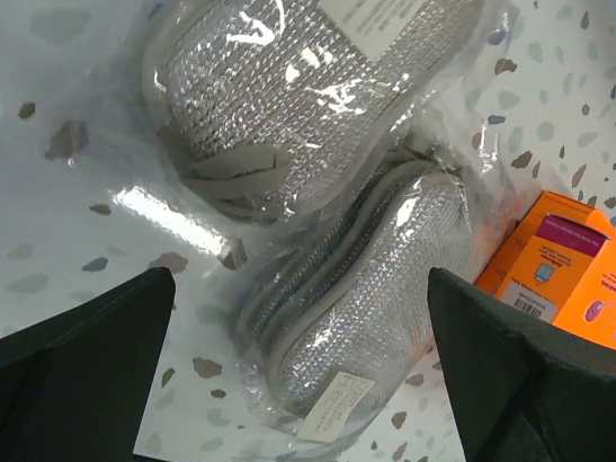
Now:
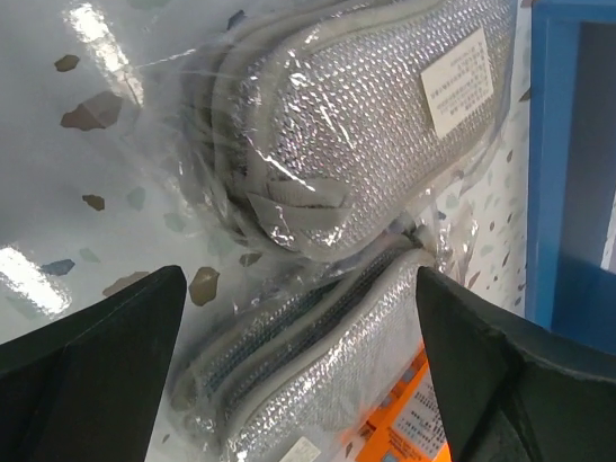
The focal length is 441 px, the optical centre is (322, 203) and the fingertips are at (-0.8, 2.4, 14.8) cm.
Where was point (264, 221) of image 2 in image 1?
[207, 198]
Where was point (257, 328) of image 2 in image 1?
[290, 276]
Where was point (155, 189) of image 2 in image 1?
[149, 186]
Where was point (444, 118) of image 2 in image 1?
[372, 39]
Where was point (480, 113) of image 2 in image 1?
[428, 12]
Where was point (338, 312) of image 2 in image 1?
[357, 254]
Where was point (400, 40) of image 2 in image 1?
out of view
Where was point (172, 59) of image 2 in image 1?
[109, 77]
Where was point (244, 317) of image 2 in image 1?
[279, 268]
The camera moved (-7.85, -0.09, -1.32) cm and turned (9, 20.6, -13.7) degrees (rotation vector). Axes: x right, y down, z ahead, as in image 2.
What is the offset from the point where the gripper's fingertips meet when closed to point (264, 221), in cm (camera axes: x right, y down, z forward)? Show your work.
Match in image 1: (207, 198)
Lens distortion: small
Without the rotation = (207, 198) rotated by (-9, -20.6, 13.7) degrees = (7, 219)
Parallax in x = 7 − 264 = -257 px
Pixels from centre = 7 − 322 = -315 px
Depth = (focal length × move right − pixels from centre × move ahead) / parallax = (441 × (-7.85) − (-315) × (-1.32)) / (-257) = (-3461.85 − 415.8) / (-257) = -3877.65 / (-257) = 15.1 cm
Right of the camera = (x − centre x) × depth / focal length = (264 − 322) × 15.1 / 441 = -2.0 cm
Down from the camera = (y − centre y) × depth / focal length = (221 − 203) × 15.1 / 441 = 0.6 cm
From the fingertips = (right, down, depth) − fingertips = (-2.0, 0.6, 15.1) − (-0.8, 2.4, 14.8) = (-1.2, -1.8, 0.3) cm
Between the fingers? no
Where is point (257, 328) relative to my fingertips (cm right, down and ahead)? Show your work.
Match in image 1: (290, 276)
Lens distortion: small
Without the rotation = (290, 276) rotated by (-9, -20.6, 13.7) degrees = (86, 330)
Parallax in x = 86 − 257 = -171 px
Pixels from centre = 86 − 322 = -236 px
Depth = (focal length × move right − pixels from centre × move ahead) / parallax = (441 × (-7.85) − (-236) × (-1.32)) / (-171) = (-3461.85 − 311.52) / (-171) = -3773.37 / (-171) = 22.1 cm
Right of the camera = (x − centre x) × depth / focal length = (257 − 322) × 22.1 / 441 = -3.3 cm
Down from the camera = (y − centre y) × depth / focal length = (328 − 203) × 22.1 / 441 = 6.3 cm
From the fingertips = (right, down, depth) − fingertips = (-3.3, 6.3, 22.1) − (-0.8, 2.4, 14.8) = (-2.5, 3.9, 7.3) cm
Between the fingers? no
